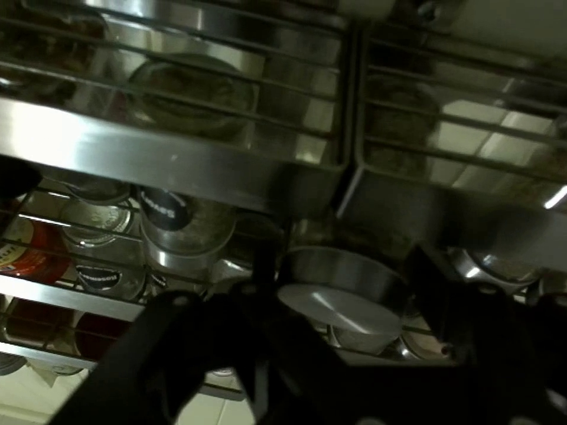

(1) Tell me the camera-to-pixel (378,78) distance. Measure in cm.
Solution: 15.8 cm
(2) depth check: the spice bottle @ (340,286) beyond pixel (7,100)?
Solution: yes
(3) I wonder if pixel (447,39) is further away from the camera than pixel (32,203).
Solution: no
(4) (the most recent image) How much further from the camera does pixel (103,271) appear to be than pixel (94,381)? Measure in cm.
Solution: 15.1 cm
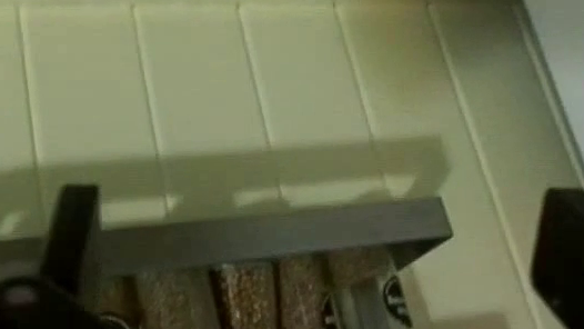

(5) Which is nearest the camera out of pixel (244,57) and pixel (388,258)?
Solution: pixel (388,258)
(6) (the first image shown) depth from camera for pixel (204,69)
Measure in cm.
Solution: 14.7 cm
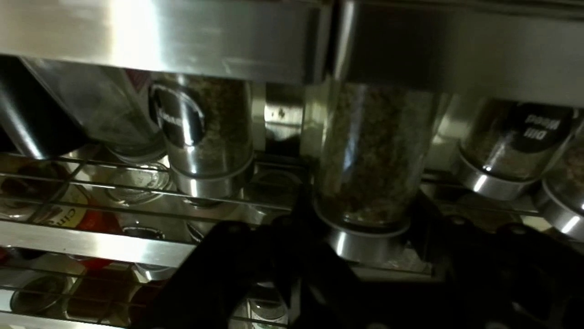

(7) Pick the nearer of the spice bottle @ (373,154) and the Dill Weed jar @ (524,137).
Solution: the spice bottle
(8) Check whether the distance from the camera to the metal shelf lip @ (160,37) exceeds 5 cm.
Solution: yes
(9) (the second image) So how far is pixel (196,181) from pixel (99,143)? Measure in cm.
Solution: 7.0 cm
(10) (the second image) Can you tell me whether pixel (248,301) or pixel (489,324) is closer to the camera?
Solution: pixel (248,301)
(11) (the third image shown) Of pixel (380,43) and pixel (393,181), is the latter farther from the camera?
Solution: yes
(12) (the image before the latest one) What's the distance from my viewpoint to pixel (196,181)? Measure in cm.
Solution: 54.4 cm
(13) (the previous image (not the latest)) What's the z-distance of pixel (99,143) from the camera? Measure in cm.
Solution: 52.8 cm
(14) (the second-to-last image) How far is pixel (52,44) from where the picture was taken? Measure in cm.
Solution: 54.6 cm
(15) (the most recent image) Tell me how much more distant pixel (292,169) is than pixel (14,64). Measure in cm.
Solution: 8.1 cm
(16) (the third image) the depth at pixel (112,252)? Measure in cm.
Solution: 18.8 cm
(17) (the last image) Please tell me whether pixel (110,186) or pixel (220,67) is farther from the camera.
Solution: pixel (110,186)
